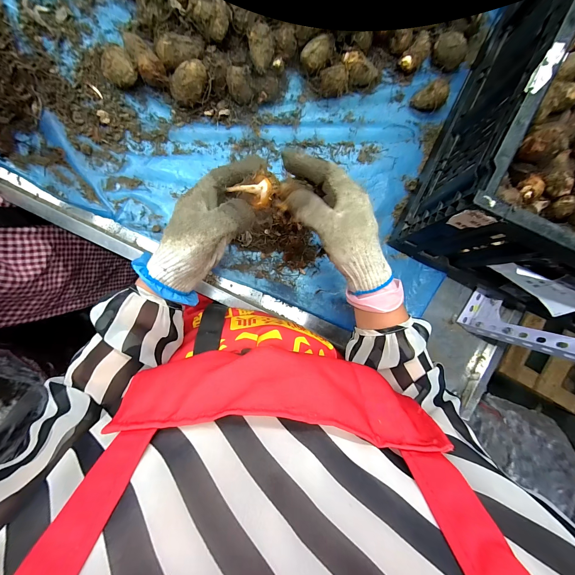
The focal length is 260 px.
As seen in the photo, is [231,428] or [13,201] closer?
[231,428]

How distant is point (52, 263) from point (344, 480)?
52.9cm

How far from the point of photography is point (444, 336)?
1.609ft

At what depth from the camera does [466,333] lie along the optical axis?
49.5 cm

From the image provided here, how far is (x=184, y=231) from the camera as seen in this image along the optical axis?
0.269 meters

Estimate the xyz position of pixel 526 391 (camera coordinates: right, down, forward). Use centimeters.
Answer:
(117.7, 51.0, 130.4)

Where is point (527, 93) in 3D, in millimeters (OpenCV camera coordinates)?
(226, -182, 249)

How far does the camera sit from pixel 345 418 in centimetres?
19.2

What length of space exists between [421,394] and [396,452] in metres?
0.124

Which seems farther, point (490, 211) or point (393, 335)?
point (393, 335)

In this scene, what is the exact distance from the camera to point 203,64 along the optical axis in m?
0.374

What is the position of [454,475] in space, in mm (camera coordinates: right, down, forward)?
(104, 118, 165)

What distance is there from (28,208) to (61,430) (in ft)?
1.165

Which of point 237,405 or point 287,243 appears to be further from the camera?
point 287,243

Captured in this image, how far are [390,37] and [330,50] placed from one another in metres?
0.102

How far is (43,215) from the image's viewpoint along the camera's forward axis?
39.1 cm

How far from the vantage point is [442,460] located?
0.175 meters

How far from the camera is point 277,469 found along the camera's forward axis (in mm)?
167

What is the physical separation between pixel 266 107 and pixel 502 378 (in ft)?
5.213

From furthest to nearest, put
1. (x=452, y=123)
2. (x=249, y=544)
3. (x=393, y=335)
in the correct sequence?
(x=452, y=123) → (x=393, y=335) → (x=249, y=544)

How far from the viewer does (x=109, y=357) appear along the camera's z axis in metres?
0.274

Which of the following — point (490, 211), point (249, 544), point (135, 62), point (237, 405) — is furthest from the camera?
point (135, 62)

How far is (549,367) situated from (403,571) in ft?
5.370
